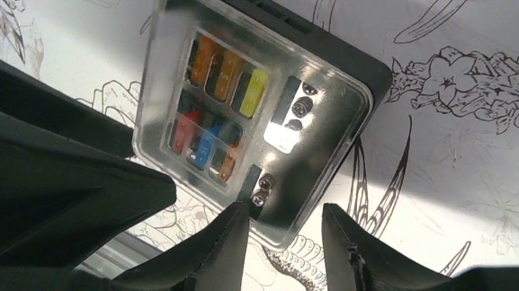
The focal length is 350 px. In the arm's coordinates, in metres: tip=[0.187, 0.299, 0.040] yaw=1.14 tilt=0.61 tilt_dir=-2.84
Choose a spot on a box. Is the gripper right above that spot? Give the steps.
Box: pixel (256, 101)
Spot straight below the gripper: (277, 210)
Offset right in the picture ≈ -0.004 m
Offset up in the picture ≈ 0.048 m
Picture right, in the arm's axes = (cos(yaw), sin(yaw)) = (cos(1.14), sin(1.14)) = (0.418, 0.909)
Picture up, in the arm's axes = (-sin(yaw), cos(yaw)) = (-0.909, 0.418)
Move = offset right × picture right + offset up × picture up = -0.004 × (0.418, 0.909) + 0.048 × (-0.909, 0.418) = (-0.045, 0.016) m
Goal = tip + move = (0.187, 0.299) + (-0.045, 0.016) = (0.142, 0.315) m
Length of the move = √((-0.045)² + 0.016²) = 0.048 m
Lined up (within 0.02 m)? 0.048 ≥ 0.02, so no
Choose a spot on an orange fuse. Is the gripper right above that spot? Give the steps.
Orange fuse: pixel (209, 49)
Spot straight below the gripper: (277, 210)
Offset right in the picture ≈ -0.023 m
Offset up in the picture ≈ 0.065 m
Picture right, in the arm's axes = (cos(yaw), sin(yaw)) = (cos(1.14), sin(1.14)) = (0.418, 0.909)
Picture up, in the arm's axes = (-sin(yaw), cos(yaw)) = (-0.909, 0.418)
Move = offset right × picture right + offset up × picture up = -0.023 × (0.418, 0.909) + 0.065 × (-0.909, 0.418) = (-0.069, 0.006) m
Goal = tip + move = (0.187, 0.299) + (-0.069, 0.006) = (0.118, 0.305) m
Length of the move = √((-0.069)² + 0.006²) = 0.069 m
Lined up (within 0.02 m)? 0.069 ≥ 0.02, so no
